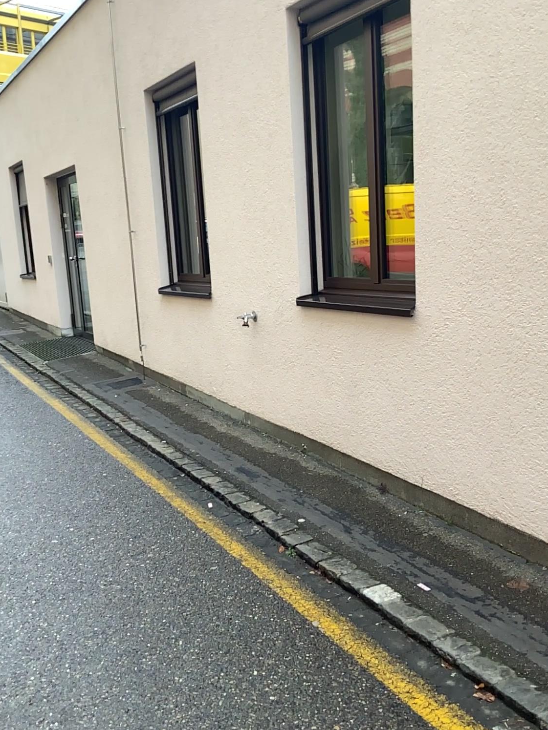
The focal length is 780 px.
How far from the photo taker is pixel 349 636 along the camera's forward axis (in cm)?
295

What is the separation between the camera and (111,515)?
422 centimetres

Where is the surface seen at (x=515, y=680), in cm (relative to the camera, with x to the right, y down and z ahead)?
(81, 106, 260)

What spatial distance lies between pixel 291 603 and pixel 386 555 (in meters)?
0.58

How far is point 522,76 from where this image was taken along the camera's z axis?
121 inches

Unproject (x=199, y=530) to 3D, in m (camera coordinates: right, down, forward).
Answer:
(-0.38, 0.86, 4.03)

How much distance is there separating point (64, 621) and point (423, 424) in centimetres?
196

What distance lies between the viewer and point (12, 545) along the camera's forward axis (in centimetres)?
383

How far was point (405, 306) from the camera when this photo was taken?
4076 millimetres

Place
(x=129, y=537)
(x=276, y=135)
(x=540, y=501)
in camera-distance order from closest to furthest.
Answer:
(x=540, y=501) < (x=129, y=537) < (x=276, y=135)

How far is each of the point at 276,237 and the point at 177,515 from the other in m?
1.85

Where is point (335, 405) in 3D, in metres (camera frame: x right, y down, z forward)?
(0.37, 0.25, 4.68)

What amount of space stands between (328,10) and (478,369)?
87.3 inches

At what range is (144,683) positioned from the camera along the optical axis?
8.79 feet

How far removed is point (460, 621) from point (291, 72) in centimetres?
325

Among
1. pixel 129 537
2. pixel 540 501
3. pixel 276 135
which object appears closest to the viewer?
pixel 540 501

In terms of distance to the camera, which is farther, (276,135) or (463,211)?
(276,135)

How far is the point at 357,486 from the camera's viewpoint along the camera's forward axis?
447cm

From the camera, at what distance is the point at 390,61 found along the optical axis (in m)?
4.28

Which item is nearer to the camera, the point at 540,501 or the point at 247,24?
the point at 540,501

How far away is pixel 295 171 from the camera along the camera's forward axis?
4722 mm

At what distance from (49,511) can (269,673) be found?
1.96 m

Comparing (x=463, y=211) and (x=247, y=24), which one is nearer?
(x=463, y=211)
